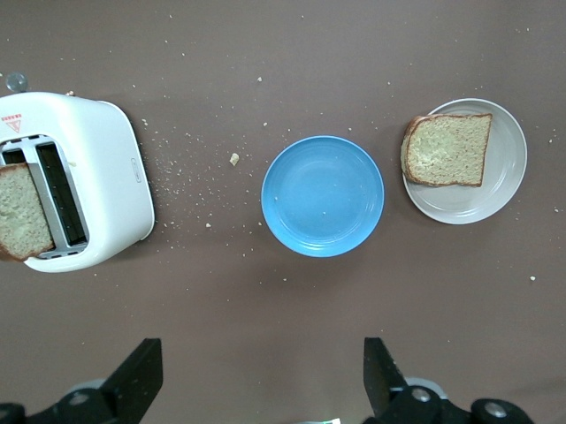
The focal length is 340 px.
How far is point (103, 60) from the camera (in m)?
0.53
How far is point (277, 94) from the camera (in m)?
0.54
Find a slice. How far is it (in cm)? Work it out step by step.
Pixel: (445, 146)
Endpoints: (447, 115), (447, 185)
Size in pixels = 185 - 115 = 70 px
True size: about 10.7 cm
Depth = focal length * true size / size in pixels = 340 * 10.7 / 70 = 52.0 cm
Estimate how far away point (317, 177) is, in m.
0.56
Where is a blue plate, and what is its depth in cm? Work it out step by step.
Pixel: (323, 183)
Endpoints: (262, 196), (383, 196)
Size in pixels = 383 - 262 = 121 px
True size: about 19.5 cm
Depth = focal length * true size / size in pixels = 340 * 19.5 / 121 = 54.8 cm
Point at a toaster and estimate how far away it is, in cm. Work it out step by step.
Pixel: (75, 141)
Endpoints: (54, 94), (96, 264)
Size in pixels = sqrt((96 - 54)^2 + (264 - 94)^2) = 175 px
True size: about 21.0 cm
Depth = focal length * true size / size in pixels = 340 * 21.0 / 175 = 40.8 cm
